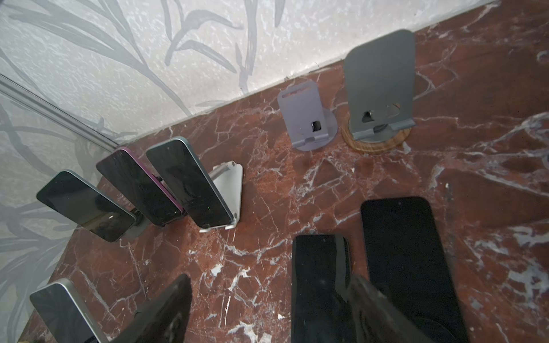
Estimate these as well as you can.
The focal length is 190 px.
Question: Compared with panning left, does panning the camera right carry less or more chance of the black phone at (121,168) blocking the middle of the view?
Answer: Less.

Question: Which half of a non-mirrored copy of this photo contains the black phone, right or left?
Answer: Left.

